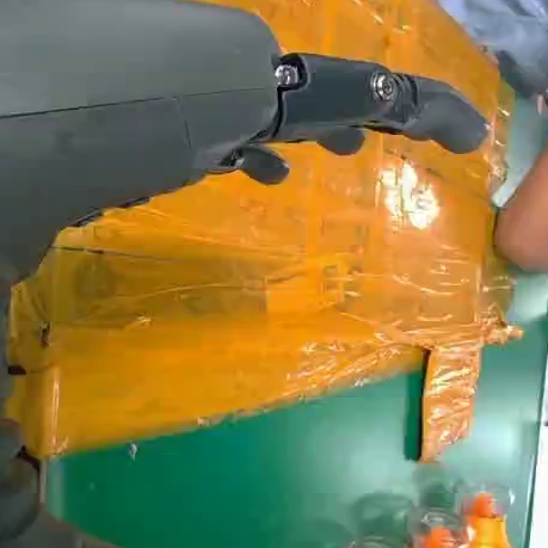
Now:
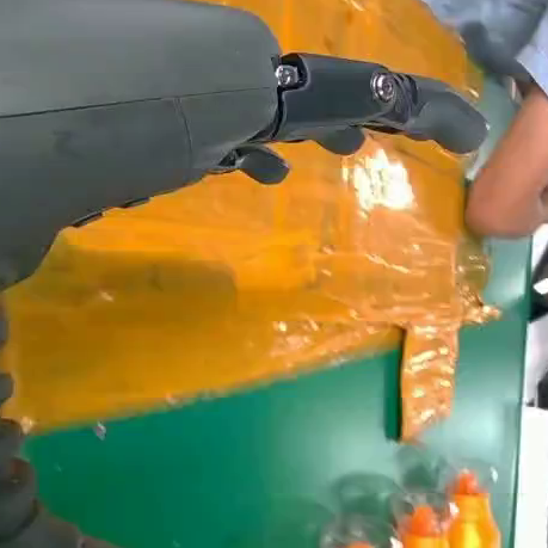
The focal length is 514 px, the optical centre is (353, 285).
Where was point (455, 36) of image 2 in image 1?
[490, 58]
